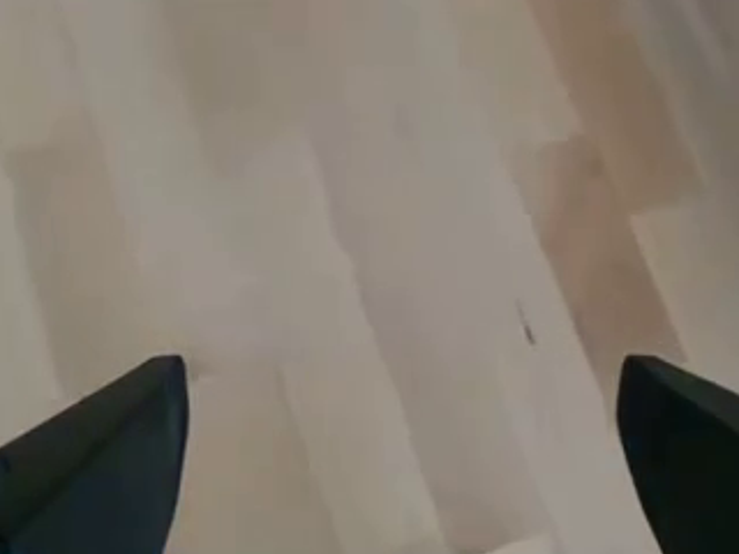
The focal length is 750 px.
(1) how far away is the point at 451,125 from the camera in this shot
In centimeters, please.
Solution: About 38.1 centimeters.
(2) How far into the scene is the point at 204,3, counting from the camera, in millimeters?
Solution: The point at 204,3 sits about 380 millimeters away.
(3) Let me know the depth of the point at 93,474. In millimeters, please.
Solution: Maybe 70 millimeters.
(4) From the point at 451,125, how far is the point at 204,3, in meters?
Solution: I'd say 0.142 meters.
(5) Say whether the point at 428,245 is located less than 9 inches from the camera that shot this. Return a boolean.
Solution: false
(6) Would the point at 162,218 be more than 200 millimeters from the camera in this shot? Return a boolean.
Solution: true
